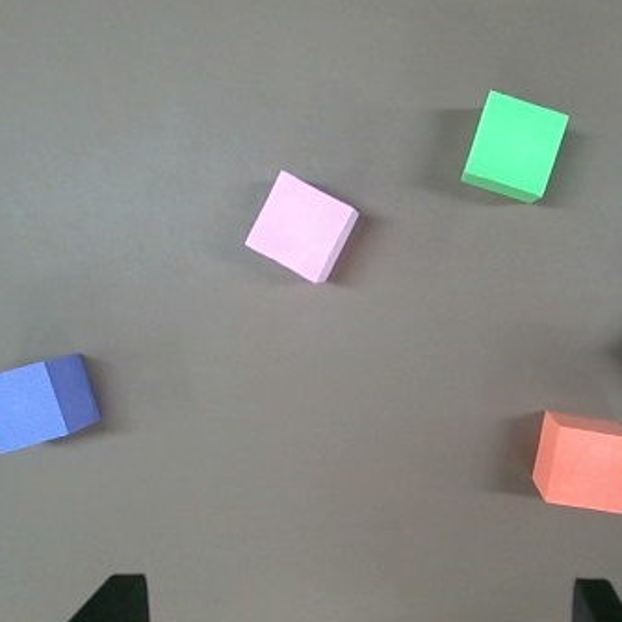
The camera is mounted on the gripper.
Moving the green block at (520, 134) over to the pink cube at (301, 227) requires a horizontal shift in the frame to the left.
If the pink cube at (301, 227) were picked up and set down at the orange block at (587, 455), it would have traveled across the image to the right.
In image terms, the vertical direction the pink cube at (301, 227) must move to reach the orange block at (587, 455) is down.
